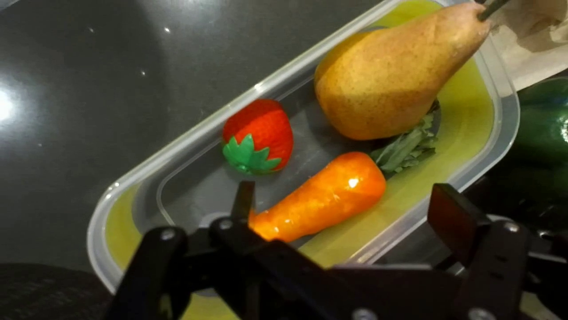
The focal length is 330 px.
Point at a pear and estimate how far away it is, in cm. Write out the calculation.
Pixel: (390, 80)
Opposite edges: (319, 103), (476, 52)
Span in pixels = sqrt((476 - 319)**2 + (103 - 52)**2) = 165 px
True span ~ 8.2 cm
Distance = focal length * true span / span in pixels = 330 * 8.2 / 165 = 16.4 cm
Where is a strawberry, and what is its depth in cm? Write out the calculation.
Pixel: (264, 126)
Opposite edges: (222, 137), (293, 137)
Span in pixels = 293 - 222 = 71 px
True span ~ 4.1 cm
Distance = focal length * true span / span in pixels = 330 * 4.1 / 71 = 19.1 cm
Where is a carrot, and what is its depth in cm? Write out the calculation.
Pixel: (328, 196)
Opposite edges: (305, 182), (331, 226)
Span in pixels = sqrt((331 - 305)**2 + (226 - 182)**2) = 51 px
True span ~ 3.2 cm
Distance = focal length * true span / span in pixels = 330 * 3.2 / 51 = 20.7 cm
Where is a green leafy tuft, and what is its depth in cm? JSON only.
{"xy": [406, 149], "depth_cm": 21.9}
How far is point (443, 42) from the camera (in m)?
0.14
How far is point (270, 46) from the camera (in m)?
0.22
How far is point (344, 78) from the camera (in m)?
0.17
